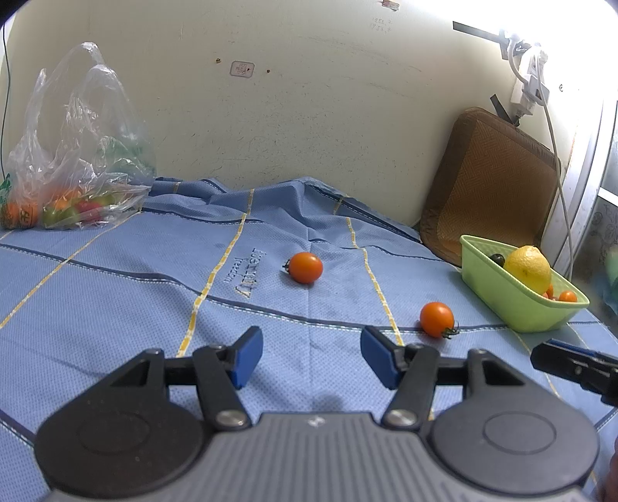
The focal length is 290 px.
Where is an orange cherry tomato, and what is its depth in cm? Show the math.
Pixel: (305, 267)
Endpoints: (293, 255), (316, 279)
Apparent size = sqrt((316 - 293)^2 + (279 - 255)^2) = 33 px
Actual size ≈ 3.0 cm
Distance from the camera = focal length * actual size / apparent size = 290 * 3.0 / 33 = 26.4 cm
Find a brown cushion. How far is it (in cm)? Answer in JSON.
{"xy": [494, 182], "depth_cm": 46.1}
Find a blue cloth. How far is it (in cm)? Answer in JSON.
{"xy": [123, 297], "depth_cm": 18.7}
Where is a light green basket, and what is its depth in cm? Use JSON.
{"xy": [524, 311], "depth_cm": 24.3}
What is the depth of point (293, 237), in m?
0.336
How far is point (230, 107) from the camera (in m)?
0.370
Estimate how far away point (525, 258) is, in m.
0.264
